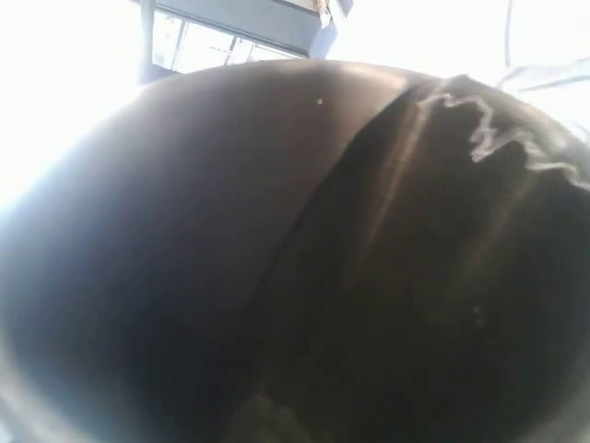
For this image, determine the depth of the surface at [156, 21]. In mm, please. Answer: 1810 mm
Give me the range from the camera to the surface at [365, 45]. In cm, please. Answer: 49.0 cm
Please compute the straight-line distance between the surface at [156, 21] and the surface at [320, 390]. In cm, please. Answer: 196.4 cm
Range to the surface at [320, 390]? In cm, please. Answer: 7.5 cm
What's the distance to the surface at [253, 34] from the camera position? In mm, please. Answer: 1908 mm
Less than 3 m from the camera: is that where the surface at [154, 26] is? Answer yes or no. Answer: yes
